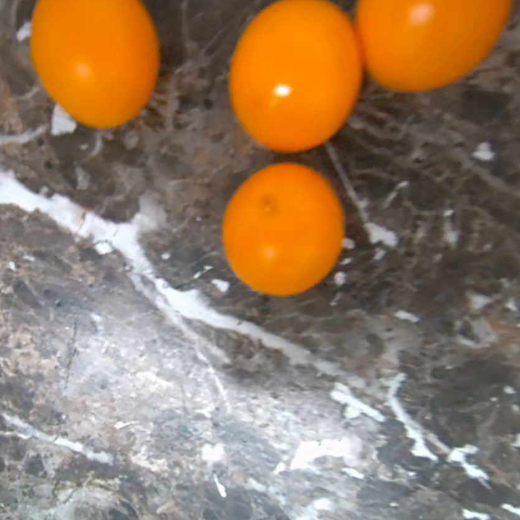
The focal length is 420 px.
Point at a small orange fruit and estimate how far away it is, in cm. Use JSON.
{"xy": [96, 47], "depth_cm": 10.2}
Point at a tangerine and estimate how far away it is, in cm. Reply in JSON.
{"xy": [435, 0], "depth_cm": 8.9}
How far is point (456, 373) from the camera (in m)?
0.14
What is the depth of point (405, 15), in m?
0.09
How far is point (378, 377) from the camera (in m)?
0.14
